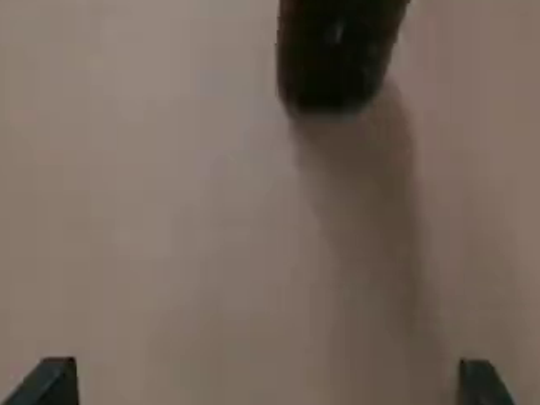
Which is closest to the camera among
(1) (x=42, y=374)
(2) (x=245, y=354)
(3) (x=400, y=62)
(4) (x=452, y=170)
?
(1) (x=42, y=374)

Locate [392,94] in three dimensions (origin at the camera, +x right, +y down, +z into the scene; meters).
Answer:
(0.097, -0.086, 0.503)

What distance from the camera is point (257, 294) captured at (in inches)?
17.61

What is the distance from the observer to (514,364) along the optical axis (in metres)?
0.436

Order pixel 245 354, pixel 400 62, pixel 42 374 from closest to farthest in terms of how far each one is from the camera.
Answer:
pixel 42 374 → pixel 245 354 → pixel 400 62

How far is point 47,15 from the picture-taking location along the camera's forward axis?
0.516 meters

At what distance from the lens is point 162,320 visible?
1.441 feet

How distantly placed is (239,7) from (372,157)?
168 mm

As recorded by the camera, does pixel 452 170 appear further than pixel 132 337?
Yes

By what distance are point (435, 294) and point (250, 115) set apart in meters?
0.189

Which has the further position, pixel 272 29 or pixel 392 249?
pixel 272 29

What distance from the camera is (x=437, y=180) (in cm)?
47.9

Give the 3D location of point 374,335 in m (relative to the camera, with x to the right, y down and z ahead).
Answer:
(0.071, 0.089, 0.440)

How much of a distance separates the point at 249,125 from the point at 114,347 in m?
0.183

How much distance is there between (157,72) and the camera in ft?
1.647

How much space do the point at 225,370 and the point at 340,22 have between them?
0.237 meters

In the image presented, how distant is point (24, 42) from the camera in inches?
19.96

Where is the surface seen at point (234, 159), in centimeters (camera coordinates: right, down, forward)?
(-2.6, -3.3, 48.0)

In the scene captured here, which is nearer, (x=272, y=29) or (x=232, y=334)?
(x=232, y=334)

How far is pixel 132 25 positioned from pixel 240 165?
150 mm

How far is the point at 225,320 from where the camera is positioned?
1.445 feet

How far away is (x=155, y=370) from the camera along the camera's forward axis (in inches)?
16.87

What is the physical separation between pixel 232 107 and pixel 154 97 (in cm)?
6.0
